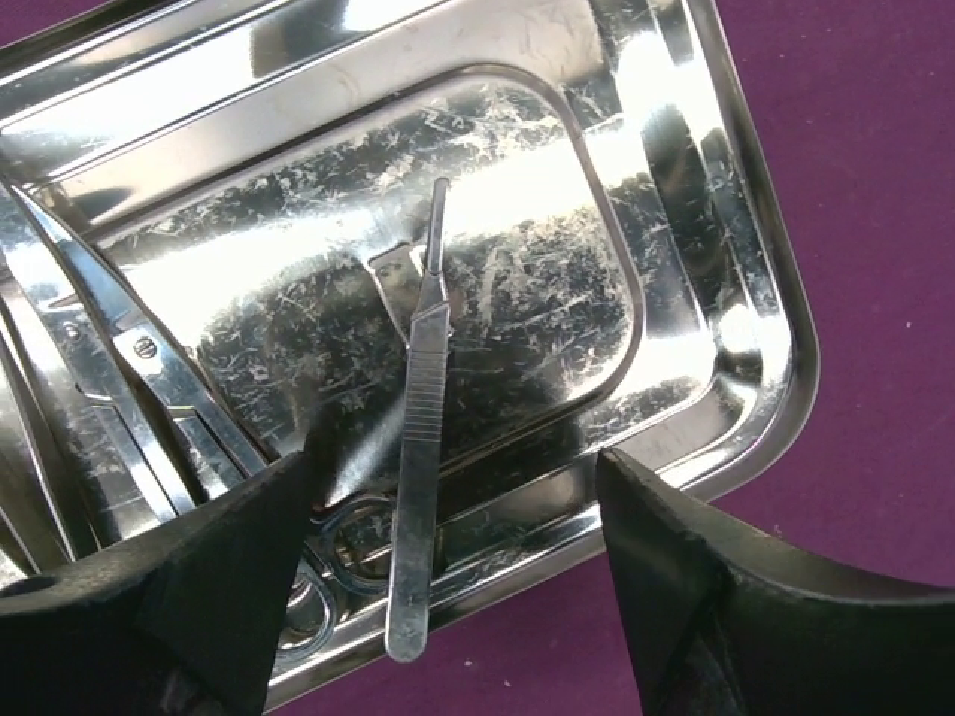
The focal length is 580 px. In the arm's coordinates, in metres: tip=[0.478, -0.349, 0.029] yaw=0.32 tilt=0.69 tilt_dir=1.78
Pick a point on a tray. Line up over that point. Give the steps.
Tray: at (746, 299)
Spot straight below the gripper: (453, 451)
Offset right in the picture ≈ 0.078 m
Offset up in the picture ≈ 0.041 m
Picture right, in the arm's axes = (cos(yaw), sin(yaw)) = (cos(0.32), sin(0.32)) = (0.949, 0.315)
Picture up, in the arm's axes = (-sin(yaw), cos(yaw)) = (-0.315, 0.949)
Move = offset right × picture right + offset up × picture up = 0.078 × (0.949, 0.315) + 0.041 × (-0.315, 0.949) = (0.061, 0.063) m
Goal = tip + move = (0.478, -0.349) + (0.061, 0.063) = (0.539, -0.286) m
Distance to move = √(0.061² + 0.063²) = 0.088 m
Lined up to begin with (within 0.02 m)? 0.088 ≥ 0.02, so no
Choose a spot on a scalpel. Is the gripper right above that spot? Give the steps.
Scalpel: at (418, 433)
Spot straight below the gripper: (453, 451)
Offset right in the picture ≈ -0.010 m
Offset up in the picture ≈ 0.005 m
Picture right, in the arm's axes = (cos(yaw), sin(yaw)) = (cos(0.32), sin(0.32)) = (0.949, 0.315)
Picture up, in the arm's axes = (-sin(yaw), cos(yaw)) = (-0.315, 0.949)
Move = offset right × picture right + offset up × picture up = -0.010 × (0.949, 0.315) + 0.005 × (-0.315, 0.949) = (-0.011, 0.002) m
Goal = tip + move = (0.478, -0.349) + (-0.011, 0.002) = (0.467, -0.347) m
Distance to move = √((-0.011)² + 0.002²) = 0.011 m
Lined up (within 0.02 m)? 0.011 < 0.02, so yes
